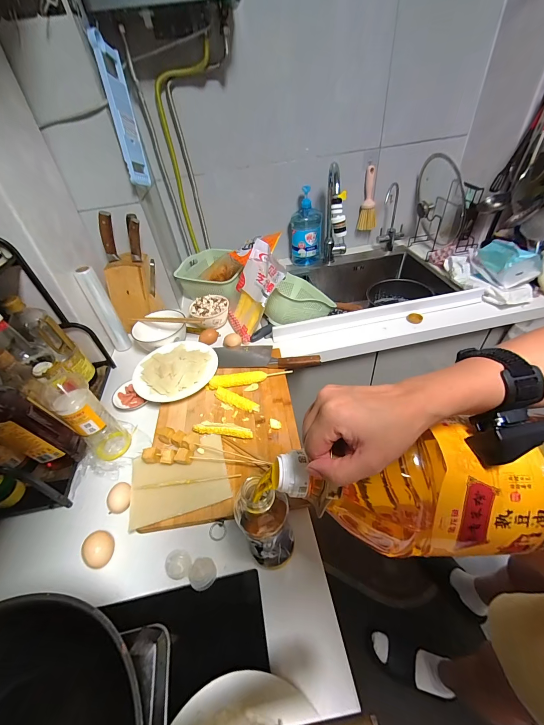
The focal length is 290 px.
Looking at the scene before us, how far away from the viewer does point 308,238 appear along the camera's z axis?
1.10m

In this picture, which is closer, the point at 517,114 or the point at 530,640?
the point at 530,640

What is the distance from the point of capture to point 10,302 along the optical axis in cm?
59.5

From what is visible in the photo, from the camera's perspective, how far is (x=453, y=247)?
1037 mm

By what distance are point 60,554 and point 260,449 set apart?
14.91 inches

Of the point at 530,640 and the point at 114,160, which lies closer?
the point at 530,640

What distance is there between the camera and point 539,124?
0.81 metres

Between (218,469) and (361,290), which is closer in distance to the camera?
(218,469)

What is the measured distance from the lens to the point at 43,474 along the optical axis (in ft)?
1.93

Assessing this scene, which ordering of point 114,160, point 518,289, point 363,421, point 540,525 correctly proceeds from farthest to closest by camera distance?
point 518,289
point 114,160
point 540,525
point 363,421

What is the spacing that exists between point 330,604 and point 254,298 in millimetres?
706

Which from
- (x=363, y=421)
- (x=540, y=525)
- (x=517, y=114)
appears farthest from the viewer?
(x=517, y=114)

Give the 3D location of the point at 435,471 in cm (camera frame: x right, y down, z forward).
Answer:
(17.1, 11.3, 30.7)

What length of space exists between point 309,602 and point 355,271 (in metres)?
1.11

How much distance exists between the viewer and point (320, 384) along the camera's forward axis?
972mm

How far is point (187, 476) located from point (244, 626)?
25.0cm

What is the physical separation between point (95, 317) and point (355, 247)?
101.5 centimetres

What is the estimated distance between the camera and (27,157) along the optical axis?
0.59 metres

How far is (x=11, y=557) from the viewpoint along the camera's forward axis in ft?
1.59

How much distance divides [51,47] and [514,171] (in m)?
1.20

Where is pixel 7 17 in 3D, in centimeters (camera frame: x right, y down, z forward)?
(-47.6, -62.1, 52.9)

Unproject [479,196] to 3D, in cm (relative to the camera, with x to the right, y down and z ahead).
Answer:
(67.9, -54.6, 96.4)

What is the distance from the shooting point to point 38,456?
55.1 cm
